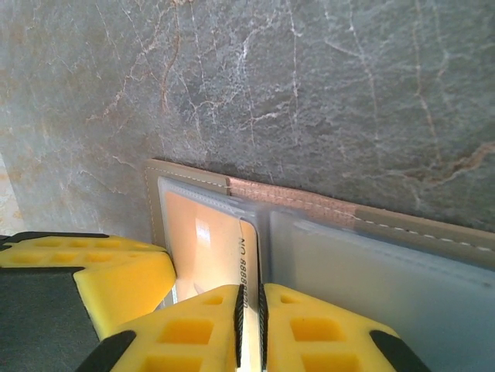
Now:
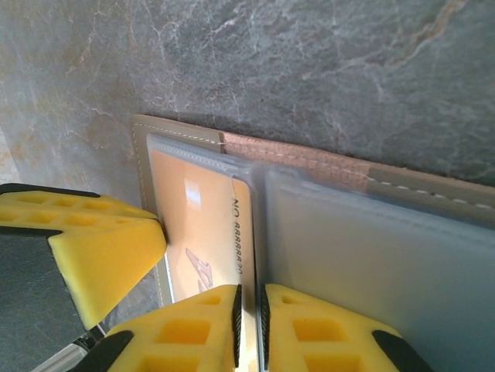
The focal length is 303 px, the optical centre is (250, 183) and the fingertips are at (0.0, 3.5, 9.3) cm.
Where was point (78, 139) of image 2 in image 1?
[92, 179]
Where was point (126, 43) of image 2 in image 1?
[158, 108]
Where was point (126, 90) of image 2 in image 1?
[153, 148]
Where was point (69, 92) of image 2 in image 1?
[87, 137]
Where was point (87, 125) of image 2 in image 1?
[105, 169]
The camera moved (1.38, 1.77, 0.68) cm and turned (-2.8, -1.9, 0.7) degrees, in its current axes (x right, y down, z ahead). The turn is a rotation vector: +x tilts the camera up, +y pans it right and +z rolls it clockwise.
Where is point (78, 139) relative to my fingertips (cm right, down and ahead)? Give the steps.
In image 1: (92, 179)
Lens distortion: small
With the camera's turn undone = (92, 179) rotated by (2.8, 1.9, -0.7) degrees = (104, 166)
Parallax in y = 166 − 139 = 27 px
Pixels from centre = 166 − 183 = -17 px
Depth = (focal length × move down − pixels from centre × move ahead) ÷ parallax = (303 × 1.77 − (-17) × 0.68) ÷ 27 = (536.31 − (-11.56)) ÷ 27 = 547.87 ÷ 27 = 20.3 cm
Right of the camera = (x − centre x) × depth ÷ focal length = (78 − 250) × 20.3 ÷ 303 = -11.5 cm
Down from the camera = (y − centre y) × depth ÷ focal length = (139 − 183) × 20.3 ÷ 303 = -2.9 cm
Offset = (right, down, depth) − fingertips = (-11.5, -2.9, 20.3) − (0.0, 3.5, 9.3) = (-11.5, -6.4, 11.0) cm
Between the fingers? no
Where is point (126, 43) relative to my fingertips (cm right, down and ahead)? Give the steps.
In image 1: (158, 108)
Lens distortion: small
With the camera's turn undone = (158, 108) rotated by (2.8, 1.9, -0.7) degrees = (167, 94)
Parallax in y = 94 − 43 = 51 px
Pixels from centre = 94 − 183 = -89 px
Depth = (focal length × move down − pixels from centre × move ahead) ÷ parallax = (303 × 1.77 − (-89) × 0.68) ÷ 51 = (536.31 − (-60.52)) ÷ 51 = 596.83 ÷ 51 = 11.7 cm
Right of the camera = (x − centre x) × depth ÷ focal length = (126 − 250) × 11.7 ÷ 303 = -4.8 cm
Down from the camera = (y − centre y) × depth ÷ focal length = (43 − 183) × 11.7 ÷ 303 = -5.4 cm
Offset = (right, down, depth) − fingertips = (-4.8, -5.4, 11.7) − (0.0, 3.5, 9.3) = (-4.8, -8.9, 2.4) cm
Between the fingers? no
